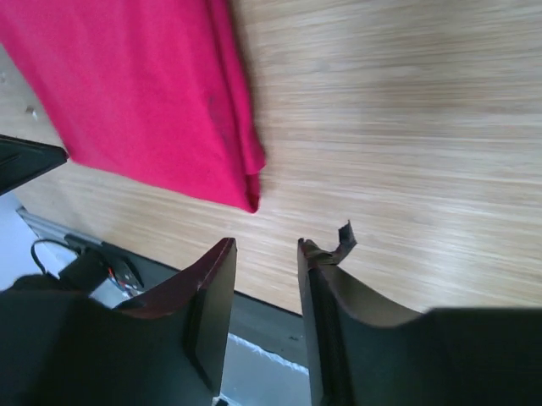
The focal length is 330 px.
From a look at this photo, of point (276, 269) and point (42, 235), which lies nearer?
point (276, 269)

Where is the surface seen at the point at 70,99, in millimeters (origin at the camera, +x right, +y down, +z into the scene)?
(-160, -82, 261)

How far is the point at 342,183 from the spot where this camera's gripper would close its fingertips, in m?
0.080

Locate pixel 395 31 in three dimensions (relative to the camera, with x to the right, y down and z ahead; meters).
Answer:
(0.053, -0.073, 0.140)

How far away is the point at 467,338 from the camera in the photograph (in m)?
0.032

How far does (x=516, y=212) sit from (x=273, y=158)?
5.49 inches

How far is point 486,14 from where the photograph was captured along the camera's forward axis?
0.122 metres

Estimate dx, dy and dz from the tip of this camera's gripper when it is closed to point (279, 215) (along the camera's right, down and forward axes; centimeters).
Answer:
(0.9, -0.8, 10.9)

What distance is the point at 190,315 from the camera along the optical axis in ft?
0.233

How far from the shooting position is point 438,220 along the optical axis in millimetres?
187

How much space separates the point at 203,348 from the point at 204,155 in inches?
5.97

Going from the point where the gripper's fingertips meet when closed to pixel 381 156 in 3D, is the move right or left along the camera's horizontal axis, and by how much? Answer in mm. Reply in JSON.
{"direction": "right", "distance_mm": 62}

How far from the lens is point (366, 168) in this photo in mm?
191

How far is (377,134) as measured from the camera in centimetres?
17.4

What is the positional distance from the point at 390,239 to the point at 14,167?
32.0 centimetres

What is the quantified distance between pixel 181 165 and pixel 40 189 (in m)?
0.445

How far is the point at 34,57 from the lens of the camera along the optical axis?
252 mm

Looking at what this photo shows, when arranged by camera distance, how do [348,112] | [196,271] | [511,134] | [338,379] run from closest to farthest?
[338,379]
[196,271]
[511,134]
[348,112]

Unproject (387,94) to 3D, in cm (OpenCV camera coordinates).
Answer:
(5.5, -5.2, 15.8)

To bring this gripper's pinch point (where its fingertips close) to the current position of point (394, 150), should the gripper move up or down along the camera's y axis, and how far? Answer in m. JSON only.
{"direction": "up", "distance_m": 0.045}

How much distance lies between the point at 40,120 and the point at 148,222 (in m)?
0.171

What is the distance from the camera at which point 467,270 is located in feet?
0.649

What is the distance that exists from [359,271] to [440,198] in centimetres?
9.5

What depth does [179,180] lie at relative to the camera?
251 millimetres

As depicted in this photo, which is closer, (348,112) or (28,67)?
(348,112)

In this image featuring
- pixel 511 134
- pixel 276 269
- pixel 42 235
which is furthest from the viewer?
pixel 42 235
